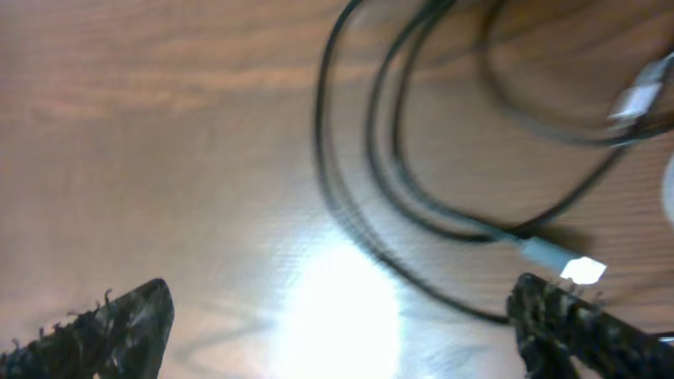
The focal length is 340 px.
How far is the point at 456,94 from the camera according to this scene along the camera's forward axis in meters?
0.212

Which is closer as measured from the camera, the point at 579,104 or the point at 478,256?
the point at 579,104

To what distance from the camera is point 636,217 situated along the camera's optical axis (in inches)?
7.64

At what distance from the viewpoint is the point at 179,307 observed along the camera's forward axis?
0.305 metres

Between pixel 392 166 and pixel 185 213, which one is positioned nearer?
pixel 392 166

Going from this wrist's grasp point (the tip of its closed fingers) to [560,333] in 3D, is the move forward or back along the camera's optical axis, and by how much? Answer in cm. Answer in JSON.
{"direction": "back", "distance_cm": 2.6}

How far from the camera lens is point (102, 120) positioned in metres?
0.297

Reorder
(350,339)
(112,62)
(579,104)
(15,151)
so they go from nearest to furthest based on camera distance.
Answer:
(579,104), (350,339), (112,62), (15,151)

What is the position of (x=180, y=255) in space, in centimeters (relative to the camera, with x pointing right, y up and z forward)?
(-13.3, -5.8, 29.5)

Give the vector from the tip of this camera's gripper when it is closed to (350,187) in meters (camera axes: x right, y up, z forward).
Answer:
(0.012, 0.035, 0.146)

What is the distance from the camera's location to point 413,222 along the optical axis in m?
0.232

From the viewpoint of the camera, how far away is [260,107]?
252 mm

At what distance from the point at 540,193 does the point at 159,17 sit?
30.1cm

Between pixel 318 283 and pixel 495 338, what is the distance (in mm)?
128

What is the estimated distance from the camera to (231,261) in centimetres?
28.1

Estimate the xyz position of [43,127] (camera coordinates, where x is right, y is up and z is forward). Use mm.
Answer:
(-274, 57, 319)

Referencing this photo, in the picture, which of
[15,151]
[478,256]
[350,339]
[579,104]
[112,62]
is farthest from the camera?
[15,151]

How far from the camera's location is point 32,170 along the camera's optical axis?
333 mm

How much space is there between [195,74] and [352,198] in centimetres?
15.5

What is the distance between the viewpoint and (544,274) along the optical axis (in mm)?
212

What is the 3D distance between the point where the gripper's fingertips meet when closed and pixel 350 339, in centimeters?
18.4

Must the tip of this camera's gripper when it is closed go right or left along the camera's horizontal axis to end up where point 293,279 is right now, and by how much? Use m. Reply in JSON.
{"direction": "left", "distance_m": 0.031}

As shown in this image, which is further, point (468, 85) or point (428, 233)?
point (428, 233)

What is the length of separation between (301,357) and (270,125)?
186 millimetres

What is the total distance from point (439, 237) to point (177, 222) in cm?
21.4

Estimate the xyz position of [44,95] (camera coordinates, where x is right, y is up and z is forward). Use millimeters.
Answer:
(-267, 86, 313)

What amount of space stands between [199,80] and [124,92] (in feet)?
0.248
